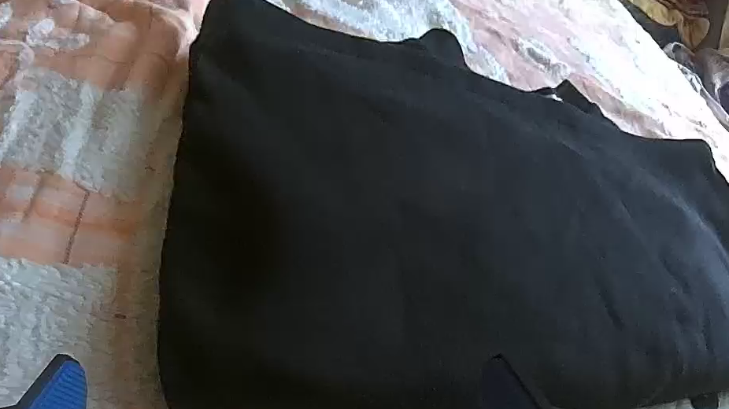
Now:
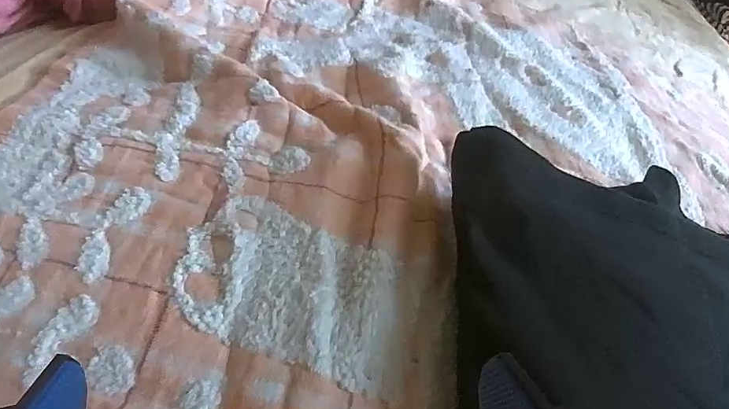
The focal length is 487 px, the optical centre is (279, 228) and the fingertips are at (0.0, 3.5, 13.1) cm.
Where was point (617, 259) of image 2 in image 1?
[360, 84]
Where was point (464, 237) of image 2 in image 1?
[193, 68]
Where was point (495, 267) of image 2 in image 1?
[215, 82]
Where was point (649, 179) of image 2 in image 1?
[424, 37]
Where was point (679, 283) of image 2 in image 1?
[443, 110]
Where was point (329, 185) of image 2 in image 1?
[99, 53]
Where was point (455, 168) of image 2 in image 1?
[199, 24]
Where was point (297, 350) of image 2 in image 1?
[47, 161]
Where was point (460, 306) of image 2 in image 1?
[184, 118]
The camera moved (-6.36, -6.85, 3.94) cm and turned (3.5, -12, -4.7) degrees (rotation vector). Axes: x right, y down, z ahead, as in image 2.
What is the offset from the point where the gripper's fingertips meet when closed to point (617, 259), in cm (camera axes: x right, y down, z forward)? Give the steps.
Same point in image 1: (360, 84)
Lens distortion: too large to triangulate
Estimated depth ≈ 18.9 cm
Right of the camera ≈ 16.0 cm
Down from the camera ≈ 1.5 cm
Offset = (right, down, depth) − fingertips = (16.0, 1.5, 18.9) − (0.0, 3.5, 13.1) = (16.0, -2.0, 5.8) cm
Between the fingers? no
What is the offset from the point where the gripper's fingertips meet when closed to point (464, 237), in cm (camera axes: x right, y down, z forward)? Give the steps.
Same point in image 1: (193, 68)
Lens distortion: too large to triangulate
Estimated depth ≈ 19.0 cm
Right of the camera ≈ 7.6 cm
Down from the camera ≈ 0.4 cm
Offset = (right, down, depth) − fingertips = (7.6, 0.4, 19.0) − (0.0, 3.5, 13.1) = (7.6, -3.1, 5.9) cm
Between the fingers? no
